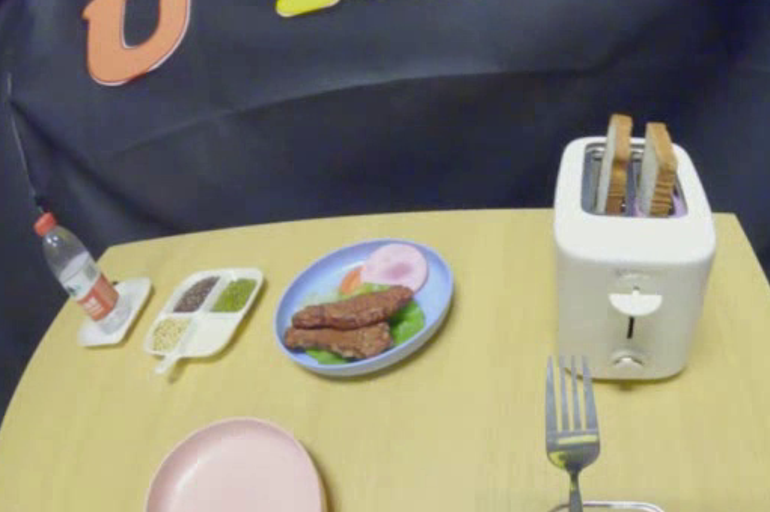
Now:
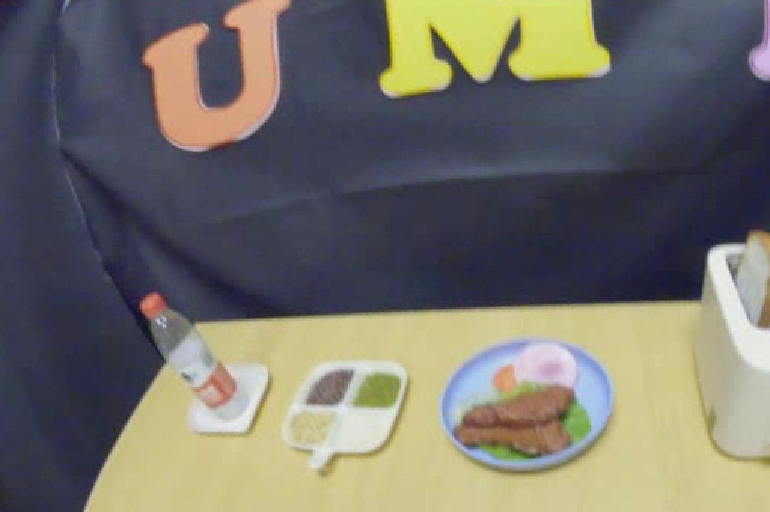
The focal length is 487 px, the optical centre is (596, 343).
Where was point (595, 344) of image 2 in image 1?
[456, 246]
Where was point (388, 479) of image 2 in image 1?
[222, 384]
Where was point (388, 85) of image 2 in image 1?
[283, 7]
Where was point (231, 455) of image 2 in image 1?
[106, 366]
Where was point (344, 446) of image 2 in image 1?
[190, 351]
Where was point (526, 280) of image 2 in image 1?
[414, 191]
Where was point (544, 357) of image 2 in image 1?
[395, 258]
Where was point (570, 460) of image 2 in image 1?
[392, 366]
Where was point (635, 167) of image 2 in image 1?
[526, 70]
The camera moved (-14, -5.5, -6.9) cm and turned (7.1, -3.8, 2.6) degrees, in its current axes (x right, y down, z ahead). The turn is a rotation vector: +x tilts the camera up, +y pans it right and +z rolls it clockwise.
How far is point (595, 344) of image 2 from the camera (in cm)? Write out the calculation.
In image 1: (456, 246)
Lens distortion: too large to triangulate
Depth by eye ≈ 68.5 cm
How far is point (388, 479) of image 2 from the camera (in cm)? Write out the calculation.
In image 1: (222, 384)
Lens distortion: too large to triangulate
Depth by eye ≈ 49.4 cm
